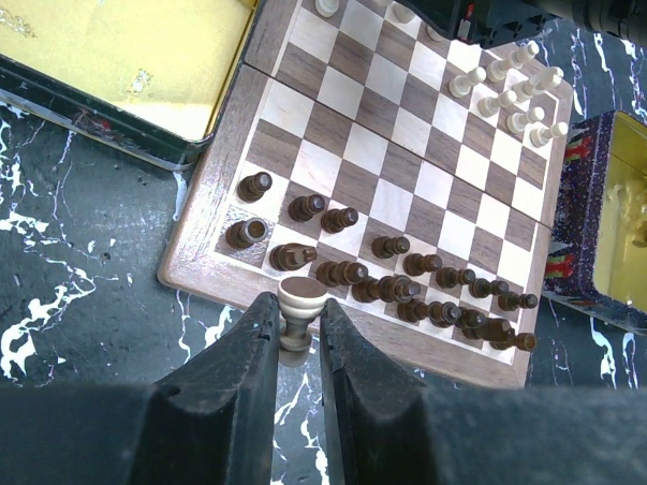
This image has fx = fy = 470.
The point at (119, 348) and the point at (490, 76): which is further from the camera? The point at (490, 76) lies farther out.
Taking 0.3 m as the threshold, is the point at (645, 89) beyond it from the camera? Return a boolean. True
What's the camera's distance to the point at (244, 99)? 0.286 m, roughly.
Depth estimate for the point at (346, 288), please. I'd estimate 0.305 m.
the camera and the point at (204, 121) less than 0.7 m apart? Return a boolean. True
